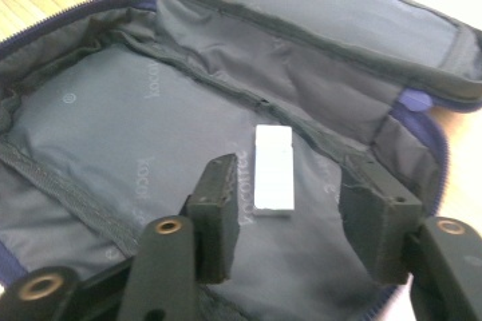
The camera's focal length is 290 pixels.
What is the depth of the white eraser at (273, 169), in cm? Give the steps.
Real span: about 1.7 cm
Opposite edges: (256, 169), (292, 169)
Apparent span = 292 - 256 = 36 px
Distance from the camera = focal length * real span / apparent span = 290 * 1.7 / 36 = 13.7 cm
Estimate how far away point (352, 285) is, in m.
0.115
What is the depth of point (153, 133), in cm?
15.4
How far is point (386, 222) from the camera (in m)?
0.072
